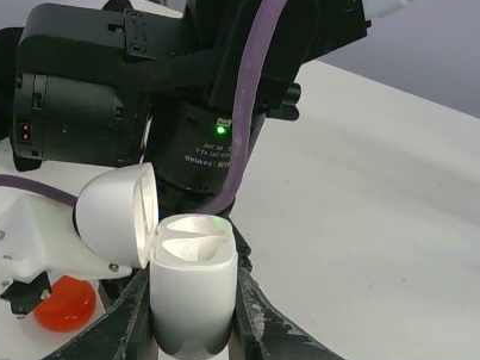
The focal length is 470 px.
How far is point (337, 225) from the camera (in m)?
0.47
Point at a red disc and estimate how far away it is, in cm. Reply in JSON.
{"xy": [67, 305], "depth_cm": 35.7}
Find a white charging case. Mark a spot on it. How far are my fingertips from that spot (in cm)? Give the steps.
Where the fingertips would meet: pixel (193, 277), depth ≈ 14.9 cm
White charging case: pixel (193, 296), depth ≈ 9.9 cm
Forward = object depth − fingertip depth = 9.9 − 14.9 = -5.0 cm
Right of the fingertips ≈ 0.1 cm
Down from the fingertips ≈ -0.2 cm
Distance = √(forward² + right² + down²) = √((-5.0)² + 0.1² + (-0.2)²) = 5.0 cm
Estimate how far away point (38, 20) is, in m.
0.20
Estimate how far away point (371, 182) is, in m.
0.53
